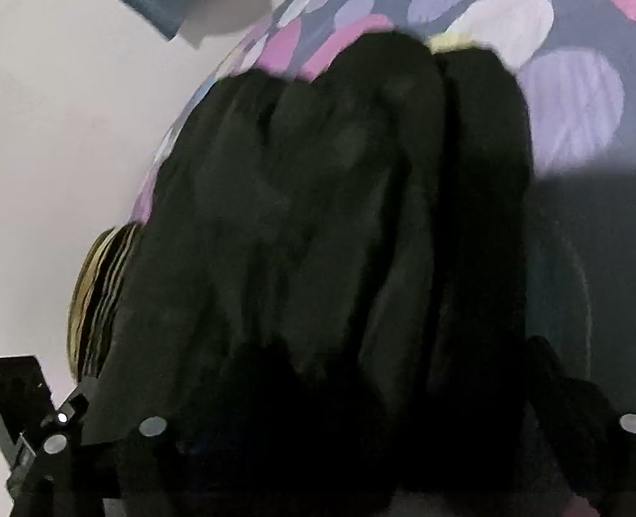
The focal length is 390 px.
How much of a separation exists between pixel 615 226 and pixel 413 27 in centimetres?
23.3

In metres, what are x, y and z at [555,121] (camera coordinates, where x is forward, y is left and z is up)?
(0.145, -0.107, 0.064)

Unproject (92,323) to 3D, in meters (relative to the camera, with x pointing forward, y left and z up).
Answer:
(0.691, 0.474, -0.134)

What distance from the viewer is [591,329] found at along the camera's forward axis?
108 millimetres

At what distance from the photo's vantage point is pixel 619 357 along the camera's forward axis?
0.316 feet

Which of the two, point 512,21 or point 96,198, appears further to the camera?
point 96,198

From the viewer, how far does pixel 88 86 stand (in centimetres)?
95.6

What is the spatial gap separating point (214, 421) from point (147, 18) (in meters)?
0.92

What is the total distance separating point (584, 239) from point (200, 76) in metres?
1.01

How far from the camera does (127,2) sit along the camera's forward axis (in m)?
0.64

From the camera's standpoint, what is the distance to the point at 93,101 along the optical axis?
102.1 centimetres

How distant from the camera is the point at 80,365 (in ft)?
2.22

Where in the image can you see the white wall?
[12,107]

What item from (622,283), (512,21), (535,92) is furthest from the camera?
(512,21)

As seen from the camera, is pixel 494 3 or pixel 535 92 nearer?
pixel 535 92

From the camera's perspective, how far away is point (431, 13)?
0.25 meters

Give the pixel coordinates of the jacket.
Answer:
(339, 214)

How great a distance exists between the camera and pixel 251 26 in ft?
2.44

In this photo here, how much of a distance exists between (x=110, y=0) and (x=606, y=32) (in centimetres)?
100.5
